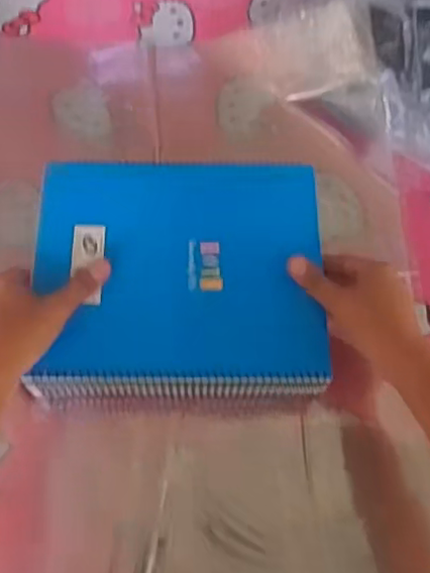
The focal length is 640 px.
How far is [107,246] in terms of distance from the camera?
1.903ft

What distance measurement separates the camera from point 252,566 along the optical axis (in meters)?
0.543

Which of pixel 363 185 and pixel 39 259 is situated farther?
pixel 363 185

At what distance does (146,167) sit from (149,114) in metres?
0.105

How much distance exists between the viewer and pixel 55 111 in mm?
695

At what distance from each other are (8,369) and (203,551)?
22.4cm

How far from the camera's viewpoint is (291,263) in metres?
0.545

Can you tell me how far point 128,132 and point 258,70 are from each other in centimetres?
17.3

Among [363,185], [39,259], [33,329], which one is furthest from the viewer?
[363,185]

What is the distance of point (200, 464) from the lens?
568 millimetres

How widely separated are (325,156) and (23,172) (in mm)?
320

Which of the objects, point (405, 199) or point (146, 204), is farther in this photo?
point (405, 199)

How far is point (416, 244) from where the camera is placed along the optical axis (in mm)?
673

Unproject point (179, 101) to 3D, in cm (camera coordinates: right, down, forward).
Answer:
(-4.0, -20.6, 70.0)

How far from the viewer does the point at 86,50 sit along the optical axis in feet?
2.379

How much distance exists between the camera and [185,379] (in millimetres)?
584

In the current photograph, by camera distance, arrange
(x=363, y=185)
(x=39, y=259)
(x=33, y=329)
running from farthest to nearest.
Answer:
(x=363, y=185) > (x=39, y=259) > (x=33, y=329)

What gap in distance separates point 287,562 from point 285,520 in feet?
0.104

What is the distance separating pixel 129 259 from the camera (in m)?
0.584

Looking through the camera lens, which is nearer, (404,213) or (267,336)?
(267,336)

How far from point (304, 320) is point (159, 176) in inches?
7.59

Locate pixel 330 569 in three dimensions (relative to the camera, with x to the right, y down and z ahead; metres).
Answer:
(0.094, 0.229, 0.544)

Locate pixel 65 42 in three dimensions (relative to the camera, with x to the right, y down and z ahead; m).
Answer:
(-0.175, -0.285, 0.730)
